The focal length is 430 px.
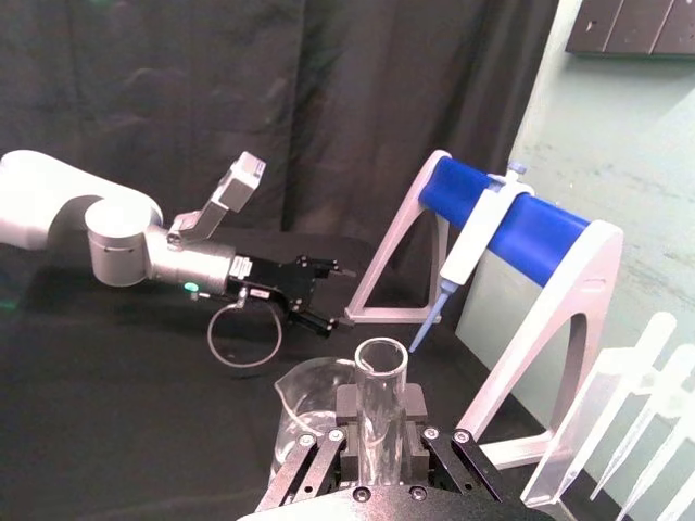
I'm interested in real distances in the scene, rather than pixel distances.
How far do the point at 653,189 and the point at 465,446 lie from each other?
0.757 meters

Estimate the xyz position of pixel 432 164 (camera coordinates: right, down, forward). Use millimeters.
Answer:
(119, -134, 590)

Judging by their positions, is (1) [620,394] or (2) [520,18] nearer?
(1) [620,394]

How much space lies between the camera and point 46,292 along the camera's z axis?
0.564 meters

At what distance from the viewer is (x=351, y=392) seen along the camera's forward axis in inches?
5.82

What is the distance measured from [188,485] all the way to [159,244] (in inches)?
9.22

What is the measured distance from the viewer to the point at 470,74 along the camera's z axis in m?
0.877

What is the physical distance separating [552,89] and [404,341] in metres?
0.632

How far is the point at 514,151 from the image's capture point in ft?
3.175

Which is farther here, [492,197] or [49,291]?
[49,291]

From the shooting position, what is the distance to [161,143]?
801 mm

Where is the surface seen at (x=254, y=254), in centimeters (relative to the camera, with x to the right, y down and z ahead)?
(-17.6, -1.4, 82.2)

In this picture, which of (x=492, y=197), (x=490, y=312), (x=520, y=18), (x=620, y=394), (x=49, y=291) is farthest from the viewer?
(x=490, y=312)

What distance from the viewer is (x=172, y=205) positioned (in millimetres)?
864

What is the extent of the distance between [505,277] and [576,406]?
675mm

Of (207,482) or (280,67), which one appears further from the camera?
(280,67)

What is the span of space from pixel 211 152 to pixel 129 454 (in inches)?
23.44

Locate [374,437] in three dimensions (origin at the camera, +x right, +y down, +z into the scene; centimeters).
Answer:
(0.9, 5.7, 13.8)

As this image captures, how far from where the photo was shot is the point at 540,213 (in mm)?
415

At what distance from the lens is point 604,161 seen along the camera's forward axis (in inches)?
30.52

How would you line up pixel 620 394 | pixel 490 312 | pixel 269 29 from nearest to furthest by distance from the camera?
pixel 620 394 < pixel 269 29 < pixel 490 312

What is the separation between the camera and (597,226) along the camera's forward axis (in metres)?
0.357

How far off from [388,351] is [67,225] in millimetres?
449
